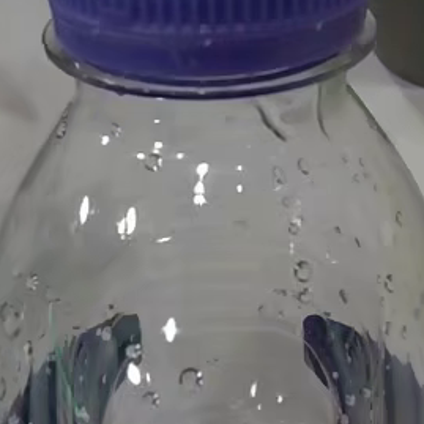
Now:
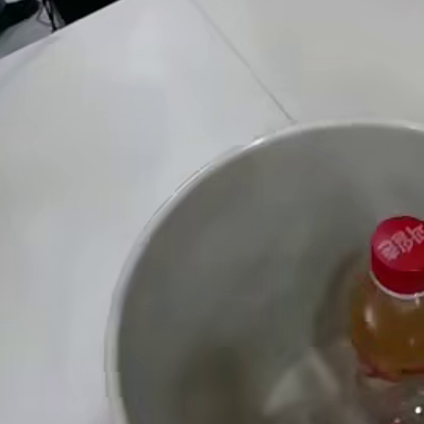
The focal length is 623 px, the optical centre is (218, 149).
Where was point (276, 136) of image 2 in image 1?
out of view
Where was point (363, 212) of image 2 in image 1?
out of view
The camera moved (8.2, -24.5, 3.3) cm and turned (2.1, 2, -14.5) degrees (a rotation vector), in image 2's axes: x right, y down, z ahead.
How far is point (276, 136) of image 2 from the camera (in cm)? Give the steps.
In image 1: out of view, so can't triangulate
Estimated depth ≈ 31.9 cm
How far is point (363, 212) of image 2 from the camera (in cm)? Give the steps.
In image 1: out of view, so can't triangulate
Estimated depth ≈ 35.3 cm
